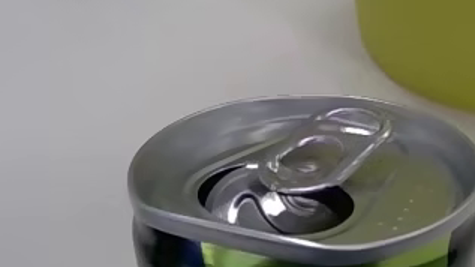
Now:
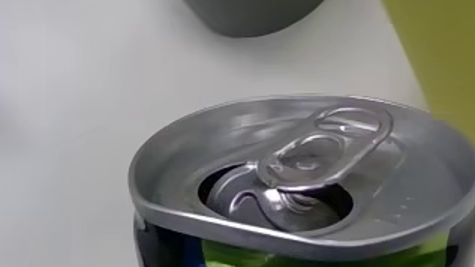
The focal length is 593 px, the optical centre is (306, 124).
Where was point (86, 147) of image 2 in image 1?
out of view
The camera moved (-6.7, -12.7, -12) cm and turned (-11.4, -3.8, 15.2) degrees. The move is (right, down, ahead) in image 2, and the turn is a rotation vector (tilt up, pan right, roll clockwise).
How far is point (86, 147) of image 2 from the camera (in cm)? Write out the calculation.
Match in image 1: out of view, so can't triangulate
Estimated depth ≈ 53.1 cm
